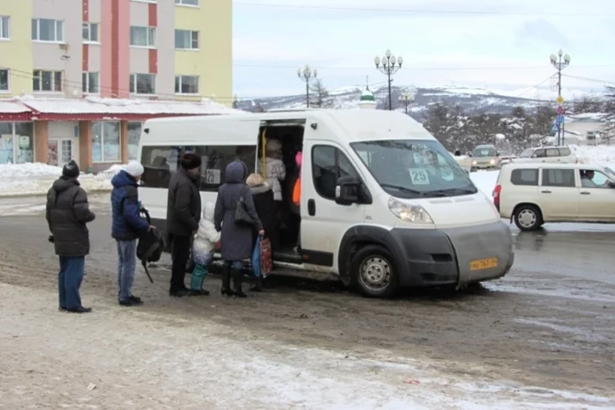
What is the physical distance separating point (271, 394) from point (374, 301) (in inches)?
176

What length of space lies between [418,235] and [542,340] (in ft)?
7.78

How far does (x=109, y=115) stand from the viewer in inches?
1871

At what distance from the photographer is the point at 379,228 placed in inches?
402

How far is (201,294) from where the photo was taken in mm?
10664

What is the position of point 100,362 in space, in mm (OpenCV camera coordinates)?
(-1765, 1338, 6820)

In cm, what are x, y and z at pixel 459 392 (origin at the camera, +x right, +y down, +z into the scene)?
(113, 139, 591)

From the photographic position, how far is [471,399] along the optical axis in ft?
18.8

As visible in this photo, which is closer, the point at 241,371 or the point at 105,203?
the point at 241,371

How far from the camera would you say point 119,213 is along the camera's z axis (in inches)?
368

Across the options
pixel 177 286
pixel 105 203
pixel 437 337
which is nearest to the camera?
pixel 437 337

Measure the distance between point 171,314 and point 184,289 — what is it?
54.5 inches

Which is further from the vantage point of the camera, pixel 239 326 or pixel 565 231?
pixel 565 231

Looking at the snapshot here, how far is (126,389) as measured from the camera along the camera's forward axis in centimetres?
602

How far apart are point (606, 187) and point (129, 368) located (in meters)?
15.9

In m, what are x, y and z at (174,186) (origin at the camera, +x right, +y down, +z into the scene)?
(-1.70, -0.24, 10.19)

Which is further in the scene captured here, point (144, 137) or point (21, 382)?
point (144, 137)

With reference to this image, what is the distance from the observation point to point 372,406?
5523mm

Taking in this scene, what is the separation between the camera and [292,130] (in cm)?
1184

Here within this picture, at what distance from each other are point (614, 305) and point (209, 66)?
46.7 metres

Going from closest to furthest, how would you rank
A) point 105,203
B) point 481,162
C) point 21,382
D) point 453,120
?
point 21,382 < point 105,203 < point 481,162 < point 453,120

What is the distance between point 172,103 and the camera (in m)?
52.0

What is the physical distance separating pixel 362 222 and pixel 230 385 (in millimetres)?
4679
